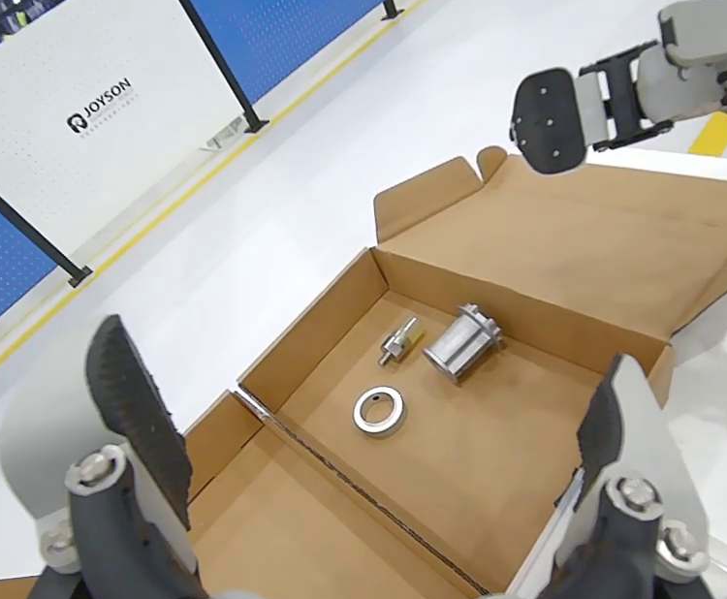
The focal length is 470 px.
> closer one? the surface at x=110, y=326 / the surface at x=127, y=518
The surface at x=127, y=518
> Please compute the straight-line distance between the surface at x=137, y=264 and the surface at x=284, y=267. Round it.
102 centimetres
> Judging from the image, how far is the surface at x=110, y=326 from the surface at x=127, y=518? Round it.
4 centimetres
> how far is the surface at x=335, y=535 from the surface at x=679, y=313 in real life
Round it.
32 centimetres
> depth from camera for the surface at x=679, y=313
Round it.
34 centimetres
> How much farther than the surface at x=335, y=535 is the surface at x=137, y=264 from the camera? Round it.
207 centimetres
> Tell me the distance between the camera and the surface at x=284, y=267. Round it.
192 centimetres
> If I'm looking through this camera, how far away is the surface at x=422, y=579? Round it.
33 centimetres
